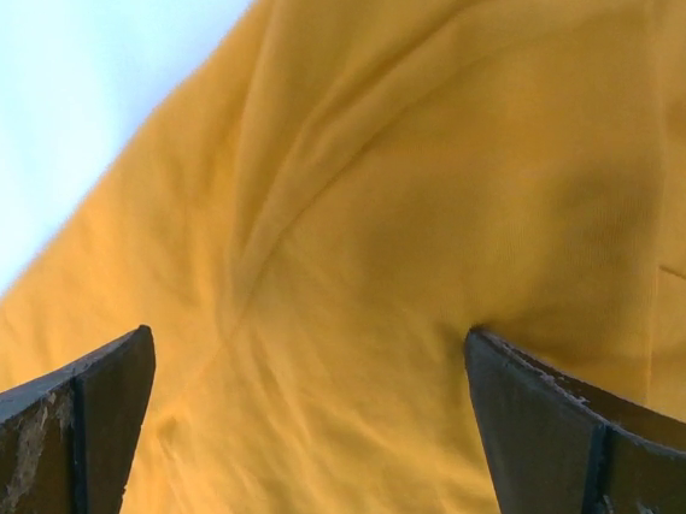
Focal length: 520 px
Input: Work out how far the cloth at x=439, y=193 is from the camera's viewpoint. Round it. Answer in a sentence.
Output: The range from the camera to the cloth at x=439, y=193 is 14 centimeters.
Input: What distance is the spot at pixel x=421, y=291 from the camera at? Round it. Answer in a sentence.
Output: The camera is separated from the spot at pixel x=421, y=291 by 15 centimeters.
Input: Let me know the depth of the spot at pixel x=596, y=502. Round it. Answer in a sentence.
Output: The photo places the spot at pixel x=596, y=502 at a depth of 8 centimeters.
